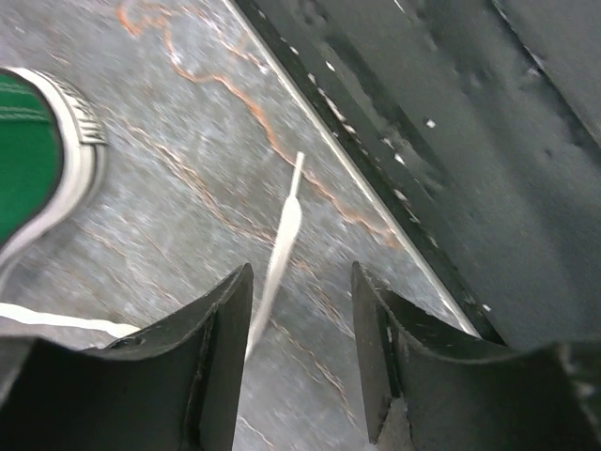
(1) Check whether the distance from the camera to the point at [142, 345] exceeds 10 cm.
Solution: no
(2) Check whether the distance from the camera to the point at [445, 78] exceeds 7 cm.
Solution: yes
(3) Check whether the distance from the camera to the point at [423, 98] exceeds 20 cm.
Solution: no
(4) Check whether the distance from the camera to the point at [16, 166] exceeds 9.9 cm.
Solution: yes
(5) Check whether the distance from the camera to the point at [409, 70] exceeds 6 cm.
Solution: yes
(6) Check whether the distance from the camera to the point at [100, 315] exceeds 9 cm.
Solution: yes
